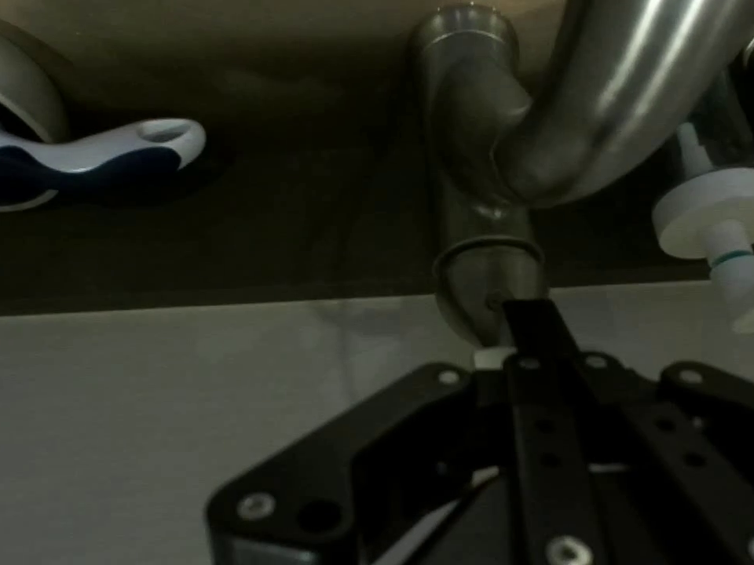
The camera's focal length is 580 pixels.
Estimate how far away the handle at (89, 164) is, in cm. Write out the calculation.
Physical size ≈ 2.7 cm
Edges: (87, 137), (91, 188)
Size in the image = √((91 - 87)² + (188 - 137)²) = 51 px
Depth = focal length · physical size / size in the image = 580 · 2.7 / 51 = 30.7 cm
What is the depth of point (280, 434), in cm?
33.6
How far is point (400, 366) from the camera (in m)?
0.348
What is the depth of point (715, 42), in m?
0.099
